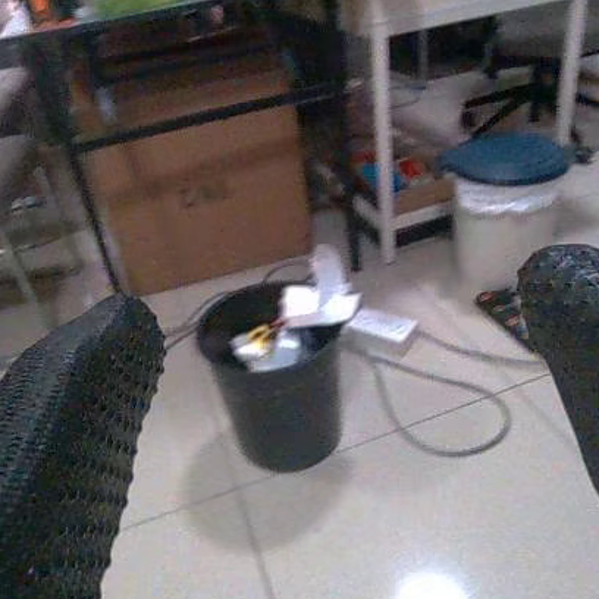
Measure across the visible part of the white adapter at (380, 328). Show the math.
True size ≈ 9.0 cm
Opposite edges: (375, 351), (384, 312)
Size in the image = sqrt((384 - 375)^2 + (351 - 312)^2) = 40 px
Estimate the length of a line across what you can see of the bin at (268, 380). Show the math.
True size ≈ 20.0 cm
Opposite edges: (223, 399), (338, 351)
Size in the image = sqrt((338 - 223)^2 + (399 - 351)^2) = 125 px
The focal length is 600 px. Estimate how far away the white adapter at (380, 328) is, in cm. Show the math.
Distance from the camera = focal length * true size / size in the image = 600 * 9.0 / 40 = 135.0 cm
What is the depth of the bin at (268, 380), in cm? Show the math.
Distance from the camera = focal length * true size / size in the image = 600 * 20.0 / 125 = 96.0 cm
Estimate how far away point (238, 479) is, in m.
1.04
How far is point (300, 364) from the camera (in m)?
0.90
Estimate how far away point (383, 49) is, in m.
1.29
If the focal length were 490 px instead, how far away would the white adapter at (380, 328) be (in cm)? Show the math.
Distance from the camera = focal length * true size / size in the image = 490 * 9.0 / 40 = 110.2 cm
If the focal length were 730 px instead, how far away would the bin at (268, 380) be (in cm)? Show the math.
Distance from the camera = focal length * true size / size in the image = 730 * 20.0 / 125 = 116.8 cm
